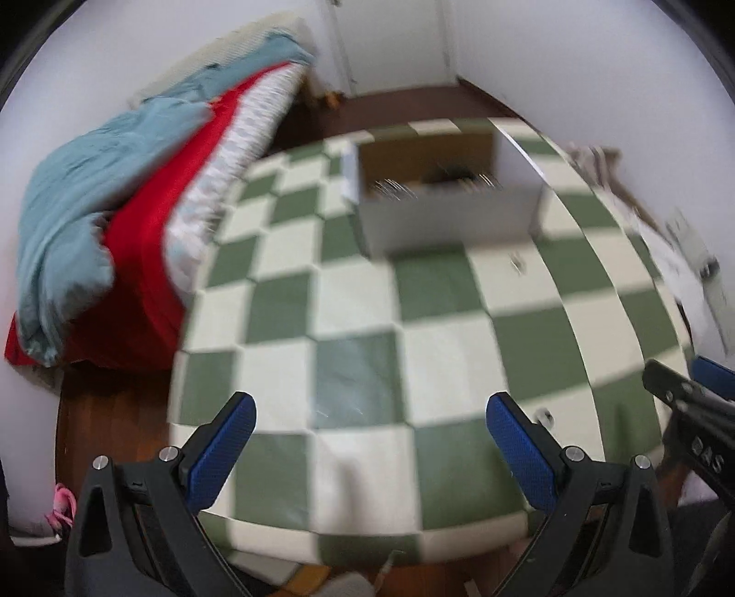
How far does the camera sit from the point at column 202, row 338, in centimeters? 26.2
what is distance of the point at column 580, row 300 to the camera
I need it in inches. 8.2
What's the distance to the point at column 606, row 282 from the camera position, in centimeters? 20.9
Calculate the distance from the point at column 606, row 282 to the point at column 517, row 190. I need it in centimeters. 13.5
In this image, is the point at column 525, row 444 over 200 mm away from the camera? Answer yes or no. no
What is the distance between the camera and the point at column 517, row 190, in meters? 0.199
